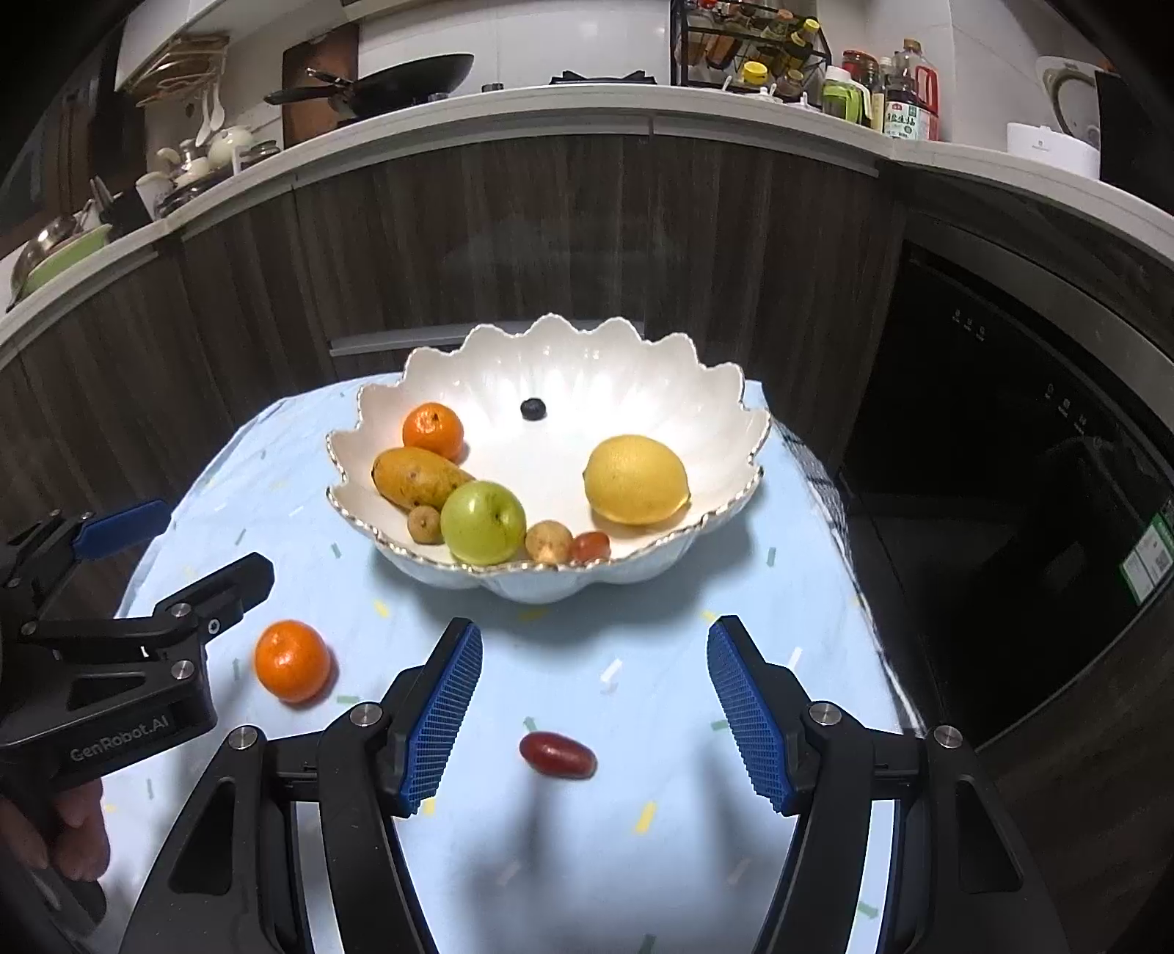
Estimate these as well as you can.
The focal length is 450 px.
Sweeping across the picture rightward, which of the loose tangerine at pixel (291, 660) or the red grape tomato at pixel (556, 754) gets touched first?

the loose tangerine

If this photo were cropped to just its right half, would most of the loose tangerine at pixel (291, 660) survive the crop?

no

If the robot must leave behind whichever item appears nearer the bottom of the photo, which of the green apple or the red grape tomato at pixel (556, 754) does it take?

the green apple

